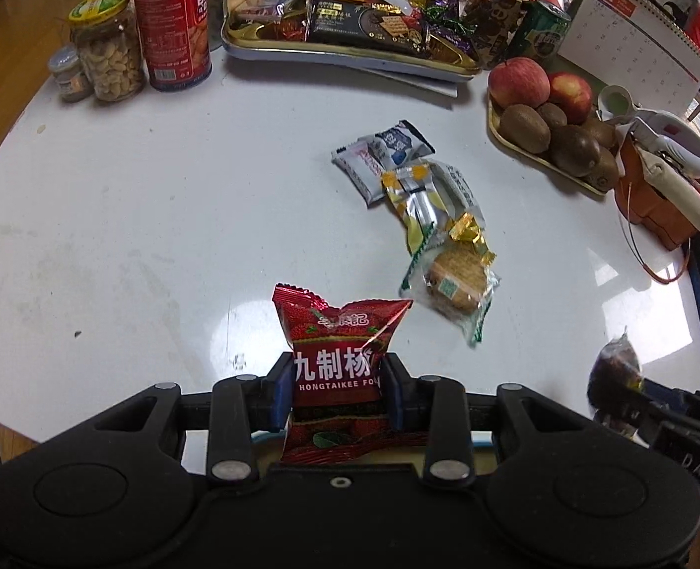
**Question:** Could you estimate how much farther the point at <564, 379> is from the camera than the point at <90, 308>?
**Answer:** 0.052 metres

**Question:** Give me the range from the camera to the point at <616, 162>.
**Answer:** 0.360 metres

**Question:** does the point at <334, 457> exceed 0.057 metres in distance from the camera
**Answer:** yes

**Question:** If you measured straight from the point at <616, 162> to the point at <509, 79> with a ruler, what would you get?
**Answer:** 0.174 metres

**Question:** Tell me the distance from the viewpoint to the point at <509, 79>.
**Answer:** 0.355 metres

